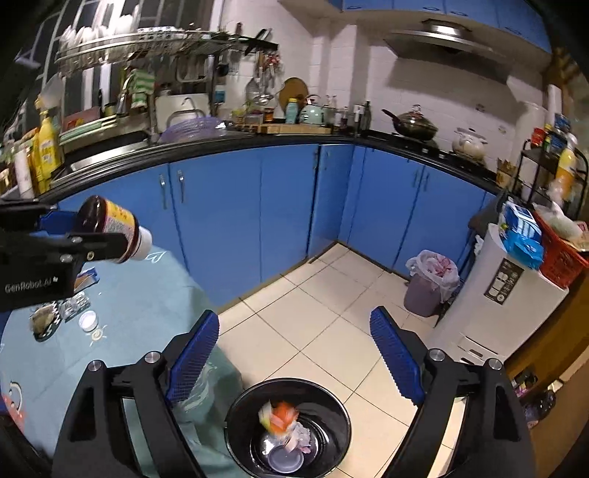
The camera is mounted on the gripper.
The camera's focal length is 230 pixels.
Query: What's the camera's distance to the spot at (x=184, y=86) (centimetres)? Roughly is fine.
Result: 85 centimetres
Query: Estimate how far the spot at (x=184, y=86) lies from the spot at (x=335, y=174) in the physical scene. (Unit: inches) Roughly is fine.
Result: 39 inches
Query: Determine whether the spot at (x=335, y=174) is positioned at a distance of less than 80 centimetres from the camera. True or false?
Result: False
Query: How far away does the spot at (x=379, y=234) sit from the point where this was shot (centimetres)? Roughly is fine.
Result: 137 centimetres
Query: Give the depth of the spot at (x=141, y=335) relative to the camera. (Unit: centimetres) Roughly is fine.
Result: 27 centimetres
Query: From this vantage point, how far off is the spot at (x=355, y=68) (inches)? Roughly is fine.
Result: 49 inches
